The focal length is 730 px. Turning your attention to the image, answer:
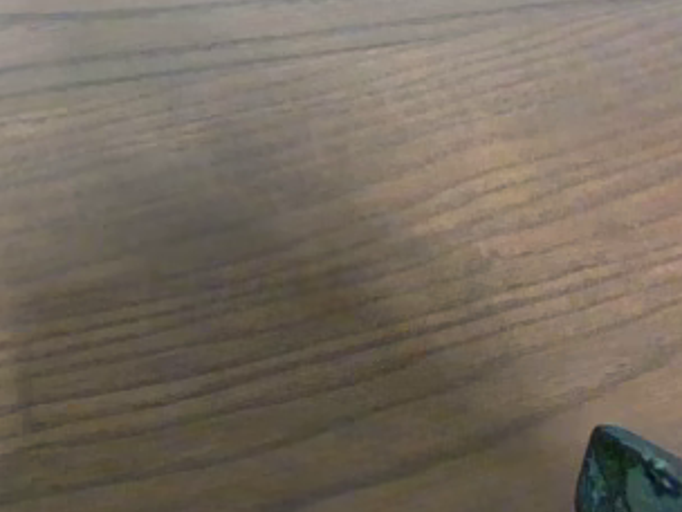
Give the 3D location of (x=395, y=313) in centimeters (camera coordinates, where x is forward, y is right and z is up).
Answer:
(22.8, 1.5, -1.7)

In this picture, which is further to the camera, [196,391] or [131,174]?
[131,174]

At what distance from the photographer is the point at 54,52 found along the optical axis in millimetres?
245

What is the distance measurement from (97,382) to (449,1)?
0.20m

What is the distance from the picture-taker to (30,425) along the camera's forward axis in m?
0.19

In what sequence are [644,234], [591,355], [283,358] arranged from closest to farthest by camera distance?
[283,358], [591,355], [644,234]

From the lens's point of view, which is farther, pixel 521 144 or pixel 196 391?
pixel 521 144

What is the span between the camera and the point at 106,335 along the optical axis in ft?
0.67

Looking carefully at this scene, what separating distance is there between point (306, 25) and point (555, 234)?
0.12 meters

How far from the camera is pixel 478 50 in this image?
0.29 metres

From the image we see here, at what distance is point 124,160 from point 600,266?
15.7 cm

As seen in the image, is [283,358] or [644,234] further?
[644,234]

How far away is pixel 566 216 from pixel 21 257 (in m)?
0.18

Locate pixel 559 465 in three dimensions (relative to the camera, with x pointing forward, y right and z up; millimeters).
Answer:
(218, 59, -58)

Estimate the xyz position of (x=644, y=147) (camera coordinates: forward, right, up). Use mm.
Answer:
(280, 105, 39)

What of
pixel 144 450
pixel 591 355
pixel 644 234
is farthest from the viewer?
pixel 644 234

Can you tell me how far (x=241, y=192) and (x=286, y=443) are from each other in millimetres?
81

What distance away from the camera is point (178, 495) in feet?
0.62

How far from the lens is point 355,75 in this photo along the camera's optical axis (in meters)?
0.27

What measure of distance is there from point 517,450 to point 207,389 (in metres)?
0.09

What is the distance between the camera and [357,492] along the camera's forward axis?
0.659 feet

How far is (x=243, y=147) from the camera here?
243 millimetres

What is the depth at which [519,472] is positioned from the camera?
0.702ft
